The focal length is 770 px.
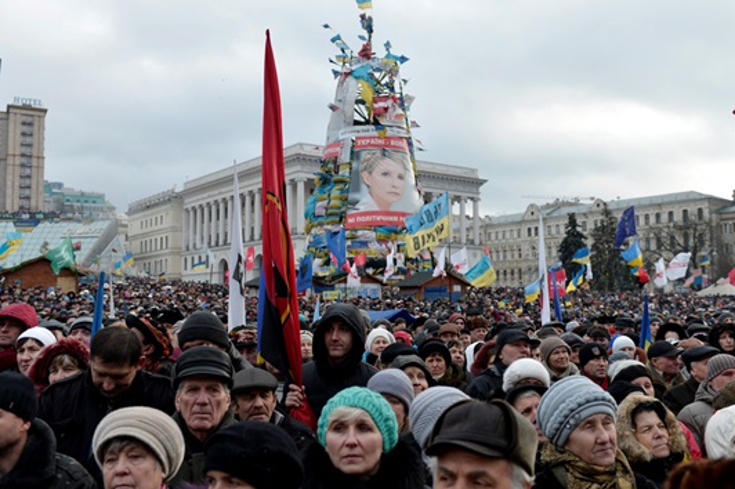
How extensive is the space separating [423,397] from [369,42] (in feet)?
137

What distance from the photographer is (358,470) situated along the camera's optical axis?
9.84 ft

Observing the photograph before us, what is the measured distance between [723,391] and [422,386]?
1830mm

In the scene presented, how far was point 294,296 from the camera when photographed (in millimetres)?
4594

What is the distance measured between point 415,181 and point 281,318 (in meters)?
38.2

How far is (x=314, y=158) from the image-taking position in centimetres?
7888

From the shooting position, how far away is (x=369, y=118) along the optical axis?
1652 inches

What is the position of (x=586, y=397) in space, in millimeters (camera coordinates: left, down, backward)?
(-846, 590, -2983)

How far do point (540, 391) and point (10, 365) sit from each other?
397 cm

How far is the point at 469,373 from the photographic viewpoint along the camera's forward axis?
23.4 feet

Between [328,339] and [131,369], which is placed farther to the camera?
[328,339]

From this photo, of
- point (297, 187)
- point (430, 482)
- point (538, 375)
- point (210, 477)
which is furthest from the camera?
point (297, 187)

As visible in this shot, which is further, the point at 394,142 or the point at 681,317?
the point at 394,142

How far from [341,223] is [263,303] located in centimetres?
3655

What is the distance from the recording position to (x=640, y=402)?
3.64 m

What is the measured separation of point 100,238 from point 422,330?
177 feet

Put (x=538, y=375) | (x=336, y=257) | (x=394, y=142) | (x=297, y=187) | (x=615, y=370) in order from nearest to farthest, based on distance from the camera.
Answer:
(x=538, y=375) → (x=615, y=370) → (x=336, y=257) → (x=394, y=142) → (x=297, y=187)

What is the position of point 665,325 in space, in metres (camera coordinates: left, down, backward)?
(-3.41, 0.93, -8.87)

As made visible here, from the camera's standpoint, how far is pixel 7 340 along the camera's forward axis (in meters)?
5.90

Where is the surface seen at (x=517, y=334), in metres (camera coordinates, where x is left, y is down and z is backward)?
(-1.17, 0.70, -6.01)

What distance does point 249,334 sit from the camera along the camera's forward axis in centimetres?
763

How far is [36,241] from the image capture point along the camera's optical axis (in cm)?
5893
